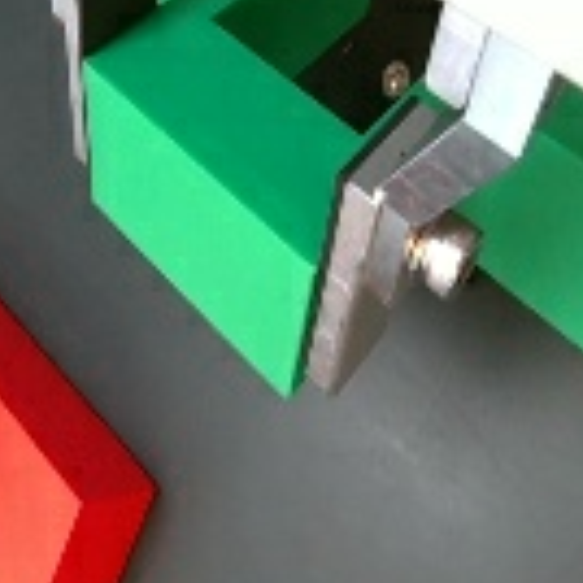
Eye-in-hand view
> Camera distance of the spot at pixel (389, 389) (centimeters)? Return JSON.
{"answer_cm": 25.3}
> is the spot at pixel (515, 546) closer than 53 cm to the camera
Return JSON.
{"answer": true}
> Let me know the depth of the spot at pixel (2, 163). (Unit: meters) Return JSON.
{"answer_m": 0.341}
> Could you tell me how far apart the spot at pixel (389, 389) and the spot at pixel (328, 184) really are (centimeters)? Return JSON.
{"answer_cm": 12.5}
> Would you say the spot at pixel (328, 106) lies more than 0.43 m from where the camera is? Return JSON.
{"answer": false}
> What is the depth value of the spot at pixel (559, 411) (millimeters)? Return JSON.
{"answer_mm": 232}
